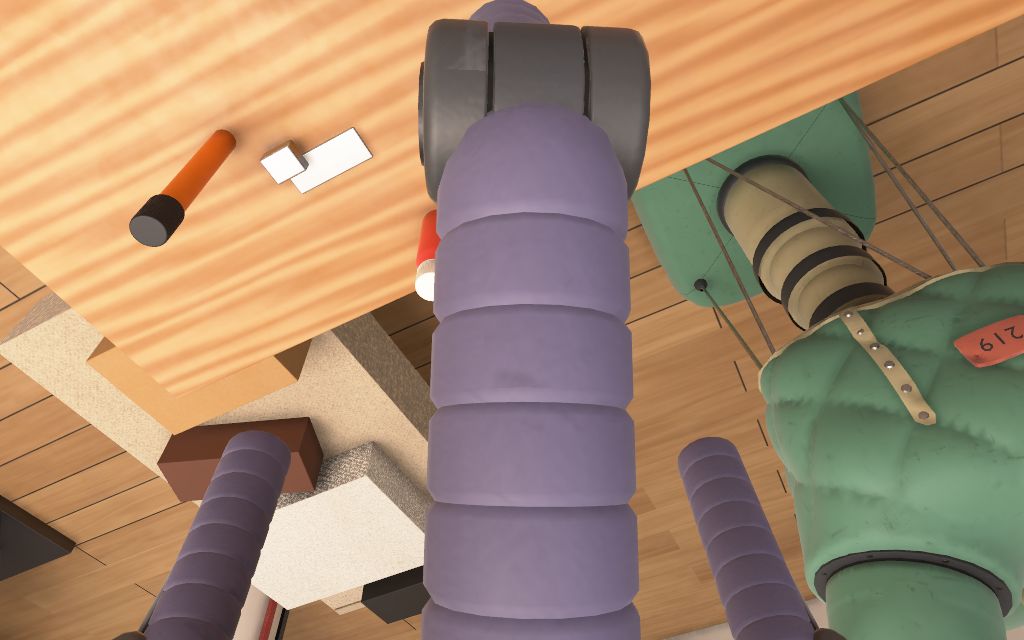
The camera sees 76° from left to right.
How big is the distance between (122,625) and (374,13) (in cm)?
284.1

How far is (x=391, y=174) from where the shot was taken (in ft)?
1.726

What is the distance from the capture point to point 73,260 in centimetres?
56.4

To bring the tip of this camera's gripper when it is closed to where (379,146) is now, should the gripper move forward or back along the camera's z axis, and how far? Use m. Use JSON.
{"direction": "forward", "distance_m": 0.381}

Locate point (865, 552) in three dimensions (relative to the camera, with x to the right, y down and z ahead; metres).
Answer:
(0.330, 0.217, 0.610)

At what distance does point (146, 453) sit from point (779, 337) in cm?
152.5

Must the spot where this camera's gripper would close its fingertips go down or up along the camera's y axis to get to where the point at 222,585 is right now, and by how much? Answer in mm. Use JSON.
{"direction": "down", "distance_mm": 40}

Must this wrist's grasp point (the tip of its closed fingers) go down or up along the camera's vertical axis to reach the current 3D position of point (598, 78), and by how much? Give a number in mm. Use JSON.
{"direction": "up", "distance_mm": 23}

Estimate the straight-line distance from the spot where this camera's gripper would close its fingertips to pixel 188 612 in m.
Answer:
0.069

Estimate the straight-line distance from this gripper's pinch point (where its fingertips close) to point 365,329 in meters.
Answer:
1.140

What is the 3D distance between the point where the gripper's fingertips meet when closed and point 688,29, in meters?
0.419

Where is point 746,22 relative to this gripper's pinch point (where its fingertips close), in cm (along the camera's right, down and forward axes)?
(17.1, -21.8, 33.5)

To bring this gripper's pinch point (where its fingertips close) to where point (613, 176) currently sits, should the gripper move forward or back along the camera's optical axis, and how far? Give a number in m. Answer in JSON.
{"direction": "back", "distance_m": 0.087}

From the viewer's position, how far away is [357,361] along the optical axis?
1.164 m

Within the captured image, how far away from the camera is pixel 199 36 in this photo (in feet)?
1.506

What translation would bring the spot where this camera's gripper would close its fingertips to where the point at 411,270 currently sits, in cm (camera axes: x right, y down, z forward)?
(-8.6, -5.0, 45.1)

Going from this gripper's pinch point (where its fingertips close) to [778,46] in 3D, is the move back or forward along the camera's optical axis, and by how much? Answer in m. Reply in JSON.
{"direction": "forward", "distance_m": 0.345}

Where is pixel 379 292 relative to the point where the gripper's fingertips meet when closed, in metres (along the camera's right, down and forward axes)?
(-0.117, -0.031, 0.464)

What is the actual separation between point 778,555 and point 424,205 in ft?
1.506

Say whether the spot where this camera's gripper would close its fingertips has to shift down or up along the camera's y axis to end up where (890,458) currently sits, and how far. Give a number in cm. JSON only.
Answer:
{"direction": "down", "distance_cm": 12.3}
